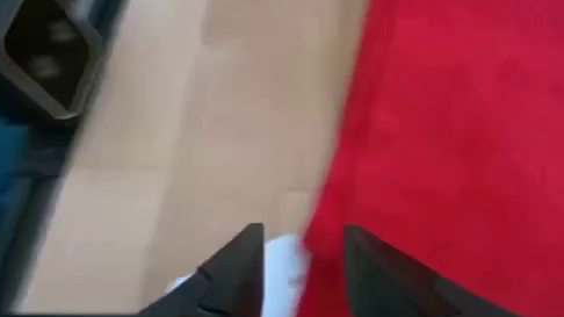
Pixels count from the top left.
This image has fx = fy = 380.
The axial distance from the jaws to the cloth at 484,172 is 1.5 inches.
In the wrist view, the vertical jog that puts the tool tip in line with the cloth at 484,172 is 0.2 inches up.
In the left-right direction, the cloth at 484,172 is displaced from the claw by 2.8 inches right.
